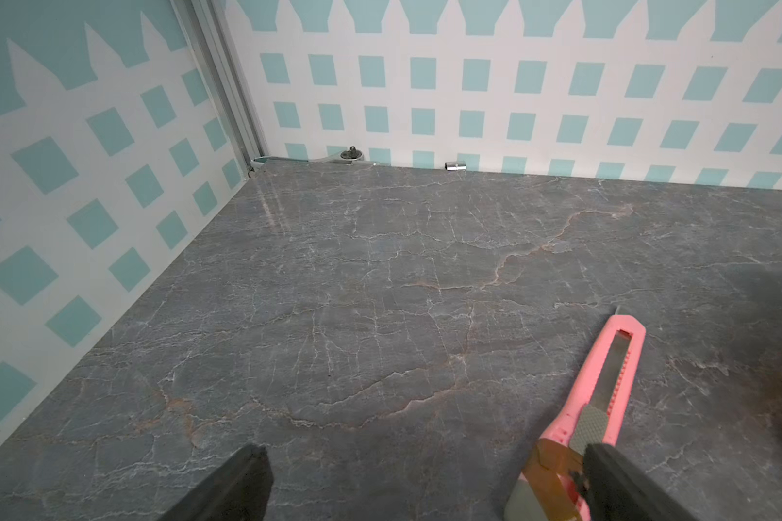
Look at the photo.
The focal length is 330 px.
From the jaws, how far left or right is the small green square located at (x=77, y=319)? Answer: left 0.283 m
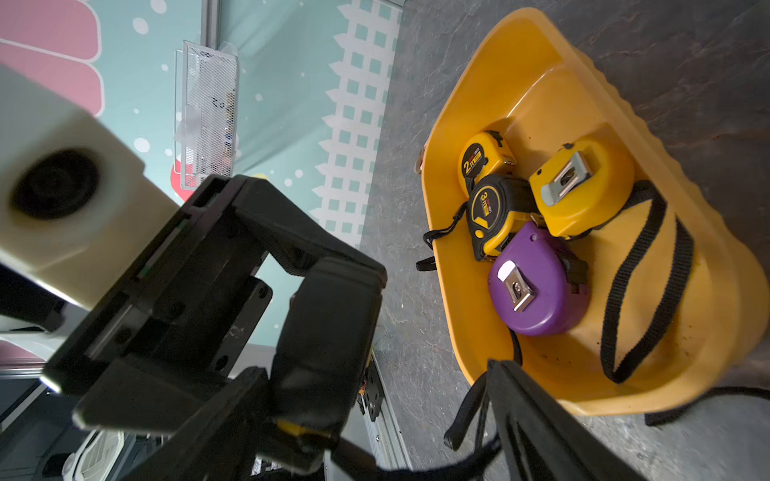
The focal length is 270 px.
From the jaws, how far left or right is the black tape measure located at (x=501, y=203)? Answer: right 0.102 m
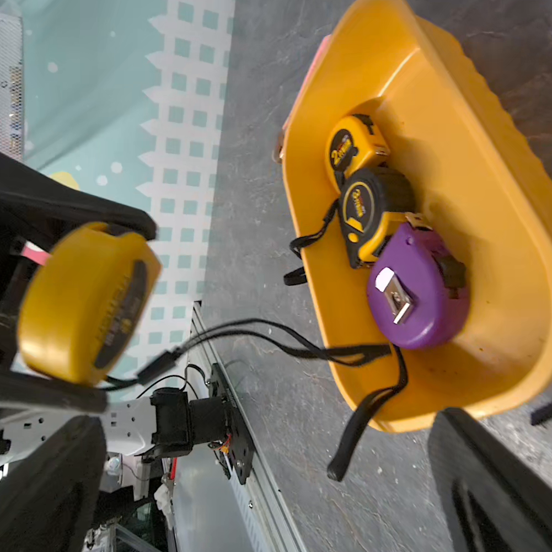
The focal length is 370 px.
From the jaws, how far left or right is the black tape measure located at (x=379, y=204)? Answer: right 0.080 m
